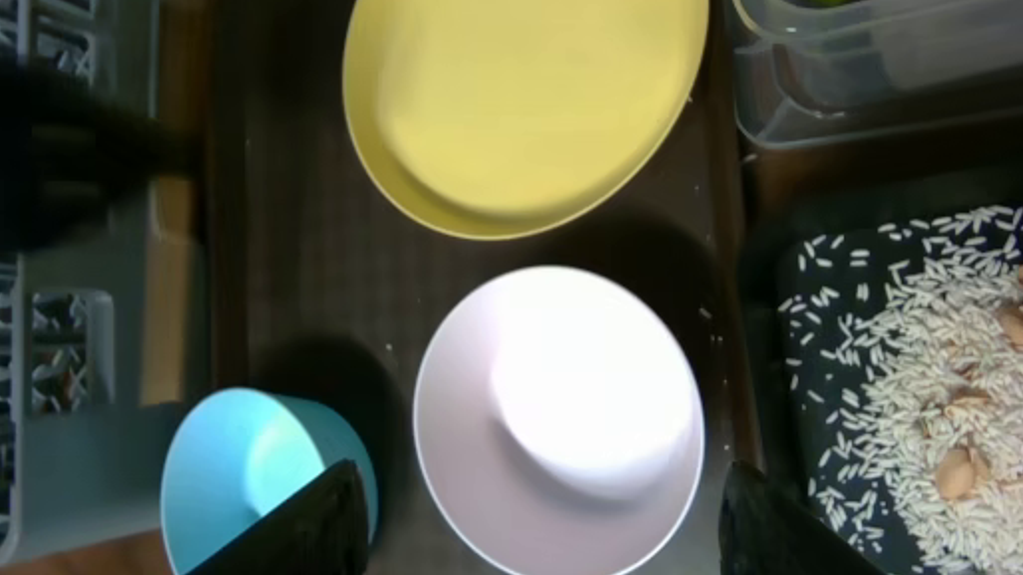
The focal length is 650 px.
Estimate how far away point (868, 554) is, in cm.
23.6
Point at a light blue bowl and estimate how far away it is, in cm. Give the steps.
Position in the image: (259, 442)
Endpoints: (162, 490), (366, 452)
Span in the image = sqrt((366 - 162)^2 + (490 - 452)^2) = 208 px
Actual span ≈ 11.1 cm
Depth = focal length * actual span / span in the image = 650 * 11.1 / 208 = 34.7 cm
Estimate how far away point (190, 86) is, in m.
0.402
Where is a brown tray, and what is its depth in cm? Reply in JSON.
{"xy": [339, 281], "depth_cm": 35.1}
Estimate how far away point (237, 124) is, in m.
0.393
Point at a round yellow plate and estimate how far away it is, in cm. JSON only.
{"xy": [522, 58], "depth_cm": 30.9}
